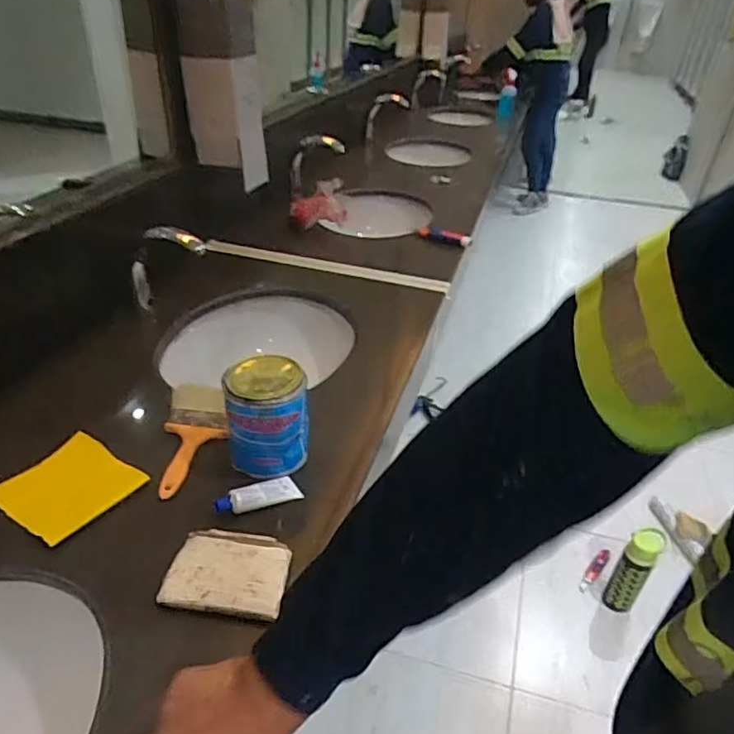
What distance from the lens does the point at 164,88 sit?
1235 mm

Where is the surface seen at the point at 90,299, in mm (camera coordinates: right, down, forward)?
(-503, -118, 1070)

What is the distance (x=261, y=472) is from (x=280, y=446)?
1.94 inches

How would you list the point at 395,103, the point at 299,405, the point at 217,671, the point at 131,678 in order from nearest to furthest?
the point at 217,671
the point at 131,678
the point at 299,405
the point at 395,103

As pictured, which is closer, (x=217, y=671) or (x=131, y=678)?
(x=217, y=671)

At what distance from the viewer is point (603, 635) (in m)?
1.437

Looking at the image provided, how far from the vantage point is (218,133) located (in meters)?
1.306

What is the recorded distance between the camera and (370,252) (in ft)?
5.085

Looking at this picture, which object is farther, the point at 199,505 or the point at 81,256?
the point at 81,256

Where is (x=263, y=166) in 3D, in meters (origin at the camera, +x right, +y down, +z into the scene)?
(-0.237, -0.444, 1.388)

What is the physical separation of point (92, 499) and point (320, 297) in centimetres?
73.5

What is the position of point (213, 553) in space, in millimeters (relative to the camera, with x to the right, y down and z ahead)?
(-174, 210, 623)

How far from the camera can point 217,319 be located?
3.971 feet

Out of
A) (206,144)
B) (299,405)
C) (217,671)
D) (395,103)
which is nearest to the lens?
(217,671)

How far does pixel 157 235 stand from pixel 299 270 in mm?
374

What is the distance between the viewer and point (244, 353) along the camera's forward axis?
4.047ft

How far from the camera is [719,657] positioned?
0.253 metres

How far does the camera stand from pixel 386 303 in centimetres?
132.9

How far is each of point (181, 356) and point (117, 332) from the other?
0.404 feet

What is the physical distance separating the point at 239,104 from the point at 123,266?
0.450 metres

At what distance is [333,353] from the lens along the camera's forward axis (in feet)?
4.221

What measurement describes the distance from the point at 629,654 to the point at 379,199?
1.530 m

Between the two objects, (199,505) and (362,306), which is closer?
(199,505)
